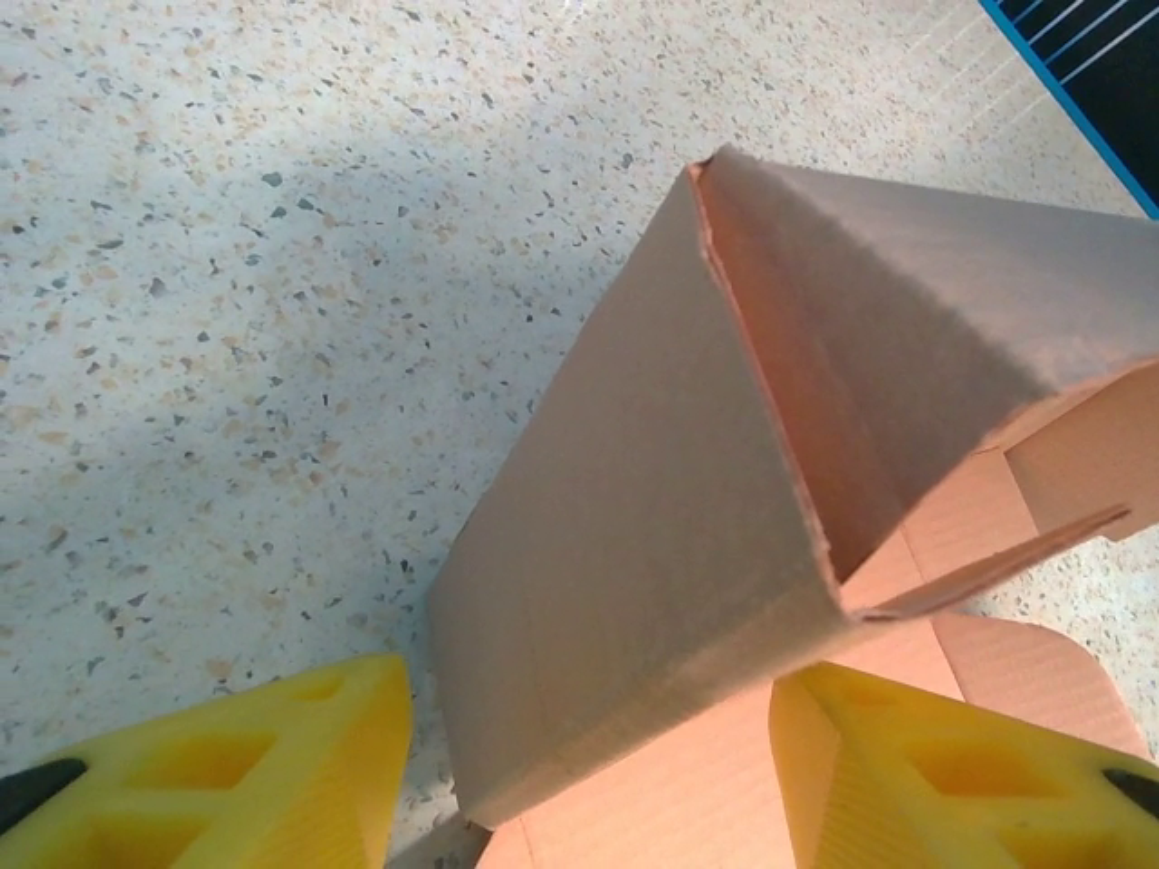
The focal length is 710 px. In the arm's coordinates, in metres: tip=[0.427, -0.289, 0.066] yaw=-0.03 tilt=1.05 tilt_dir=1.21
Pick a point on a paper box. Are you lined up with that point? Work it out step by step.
Paper box: pixel (830, 370)
Going straight down, the gripper lands at: (589, 692)
Offset right in the picture ≈ -0.007 m (measured parallel to the ground, though from here the point appears right of the landing spot)
Offset up in the picture ≈ 0.018 m
Picture right, in the arm's axes = (cos(yaw), sin(yaw)) = (cos(-0.03), sin(-0.03)) = (1.000, -0.030)
Picture up, in the arm's axes = (-sin(yaw), cos(yaw)) = (0.030, 1.000)
Move = offset right × picture right + offset up × picture up = -0.007 × (1.000, -0.030) + 0.018 × (0.030, 1.000) = (-0.006, 0.018) m
New position = tip + move = (0.427, -0.289) + (-0.006, 0.018) = (0.421, -0.271) m
Distance to move = √((-0.006)² + 0.018²) = 0.019 m
Lined up (within 0.02 m)? 0.019 < 0.02, so yes
